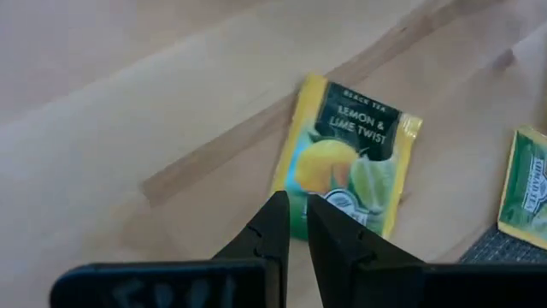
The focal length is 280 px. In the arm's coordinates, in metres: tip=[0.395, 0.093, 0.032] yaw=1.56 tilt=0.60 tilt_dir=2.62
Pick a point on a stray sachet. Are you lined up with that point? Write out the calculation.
Stray sachet: at (344, 158)
Spot straight below the gripper: (286, 204)
Error right in the image ≈ 0.027 m
Error up in the image ≈ 0.021 m
Image right, in the arm's axes = (cos(yaw), sin(yaw)) = (cos(1.56), sin(1.56)) = (0.011, 1.000)
Image up, in the arm's axes = (-sin(yaw), cos(yaw)) = (-1.000, 0.011)
Move = error right · image right + error up · image up = 0.027 · (0.011, 1.000) + 0.021 · (-1.000, 0.011) = (-0.021, 0.027) m
Target = tip + move = (0.395, 0.093) + (-0.021, 0.027) = (0.374, 0.120) m
Distance to move = √((-0.021)² + 0.027²) = 0.034 m
Lined up (within 0.02 m)? 0.034 ≥ 0.02, so no
